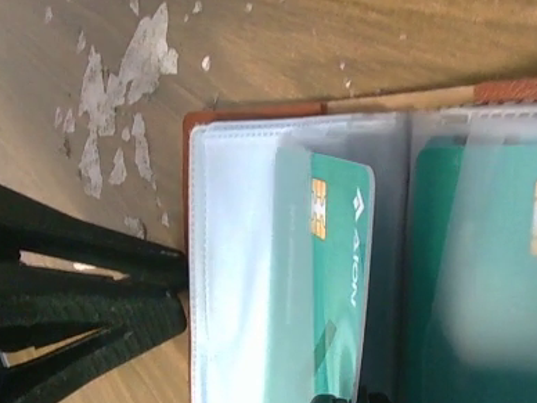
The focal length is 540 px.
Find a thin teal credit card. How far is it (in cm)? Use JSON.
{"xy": [342, 186], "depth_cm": 9.2}
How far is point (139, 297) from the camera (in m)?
0.147
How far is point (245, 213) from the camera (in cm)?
12.8
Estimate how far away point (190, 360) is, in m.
0.168
